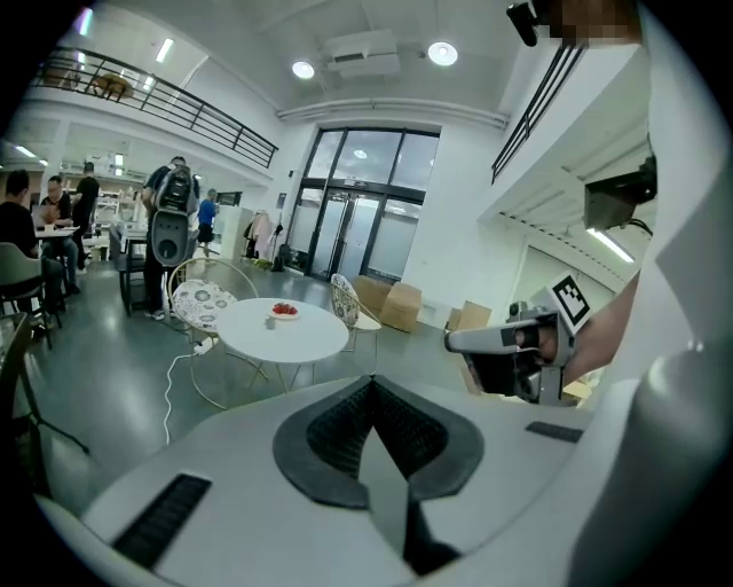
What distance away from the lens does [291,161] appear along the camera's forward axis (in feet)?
13.52

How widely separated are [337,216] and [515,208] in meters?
3.97

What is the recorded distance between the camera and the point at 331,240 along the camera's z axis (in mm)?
4327

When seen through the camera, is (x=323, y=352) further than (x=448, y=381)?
No

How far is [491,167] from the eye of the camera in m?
2.84

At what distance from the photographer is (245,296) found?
8.051ft

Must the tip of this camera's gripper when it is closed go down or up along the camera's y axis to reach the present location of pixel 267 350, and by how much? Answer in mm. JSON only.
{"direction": "down", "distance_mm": 110}

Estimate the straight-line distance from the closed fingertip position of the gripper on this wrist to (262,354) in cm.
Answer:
43.8

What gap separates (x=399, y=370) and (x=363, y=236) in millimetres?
3291

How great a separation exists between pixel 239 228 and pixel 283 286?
2683 millimetres

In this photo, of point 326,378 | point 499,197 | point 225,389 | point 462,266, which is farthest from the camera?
point 462,266

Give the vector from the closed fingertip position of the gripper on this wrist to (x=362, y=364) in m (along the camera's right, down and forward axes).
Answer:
(-0.073, 0.653, 1.529)

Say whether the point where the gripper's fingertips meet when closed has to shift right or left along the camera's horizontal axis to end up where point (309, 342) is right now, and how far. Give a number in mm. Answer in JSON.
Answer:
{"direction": "left", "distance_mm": 206}

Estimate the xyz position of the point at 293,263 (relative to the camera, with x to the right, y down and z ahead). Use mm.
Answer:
(-2155, -849, 4685)

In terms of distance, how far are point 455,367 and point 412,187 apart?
3.85m

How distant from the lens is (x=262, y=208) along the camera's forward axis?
4.46 metres

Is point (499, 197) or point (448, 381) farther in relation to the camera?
point (499, 197)

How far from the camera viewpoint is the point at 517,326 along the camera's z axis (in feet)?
0.52

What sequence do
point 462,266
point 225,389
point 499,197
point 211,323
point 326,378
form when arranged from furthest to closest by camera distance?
1. point 462,266
2. point 499,197
3. point 326,378
4. point 225,389
5. point 211,323

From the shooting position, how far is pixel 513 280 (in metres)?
3.06

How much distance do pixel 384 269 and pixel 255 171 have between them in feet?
15.21

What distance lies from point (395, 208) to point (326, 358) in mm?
4111

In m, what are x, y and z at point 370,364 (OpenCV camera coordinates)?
(0.015, 0.724, 1.678)

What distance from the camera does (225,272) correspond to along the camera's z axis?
10.137 ft

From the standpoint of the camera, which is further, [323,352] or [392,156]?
[392,156]

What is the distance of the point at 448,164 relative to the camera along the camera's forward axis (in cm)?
312.1

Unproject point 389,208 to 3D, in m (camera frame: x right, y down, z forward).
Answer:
(0.503, -2.041, 3.907)
